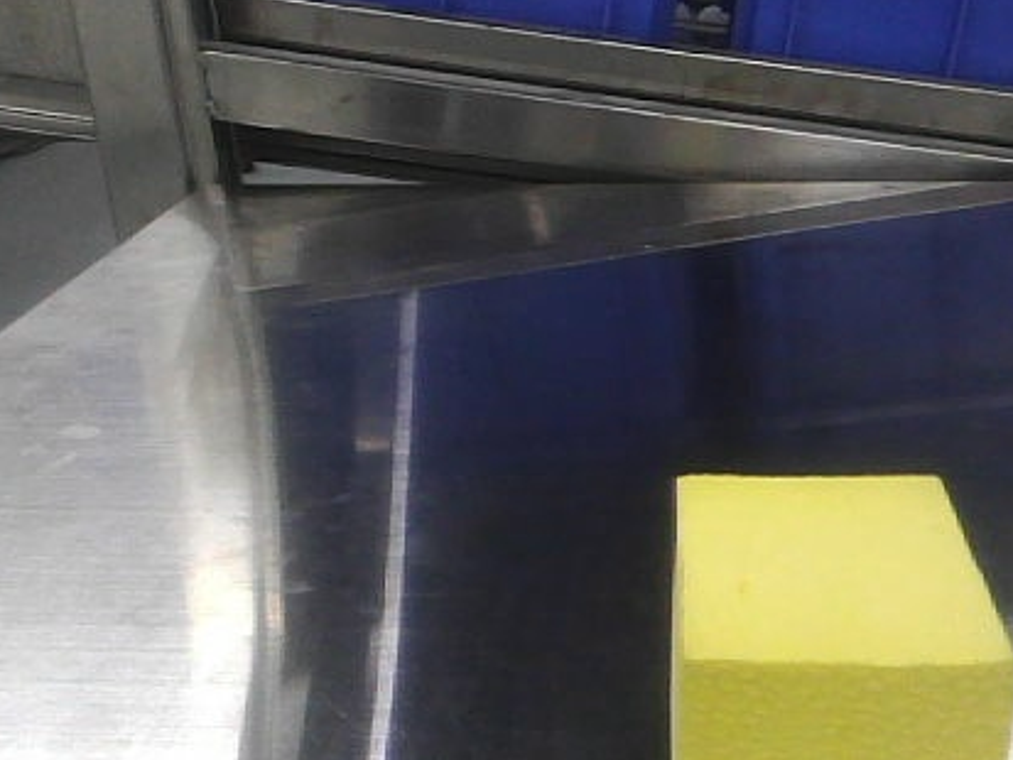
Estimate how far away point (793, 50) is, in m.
0.739
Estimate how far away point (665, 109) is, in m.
0.723
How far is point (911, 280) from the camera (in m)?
0.787
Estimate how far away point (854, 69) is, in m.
0.740
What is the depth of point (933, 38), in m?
0.736
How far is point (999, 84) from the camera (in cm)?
74.6
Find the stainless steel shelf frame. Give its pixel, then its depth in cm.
(332, 150), 76.9 cm
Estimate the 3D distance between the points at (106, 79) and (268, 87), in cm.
9.1
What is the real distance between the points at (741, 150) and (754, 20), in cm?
11.0
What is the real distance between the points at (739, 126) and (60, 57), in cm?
41.3
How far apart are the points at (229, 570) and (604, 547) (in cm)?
10.5
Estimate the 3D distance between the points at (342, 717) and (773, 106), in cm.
52.4
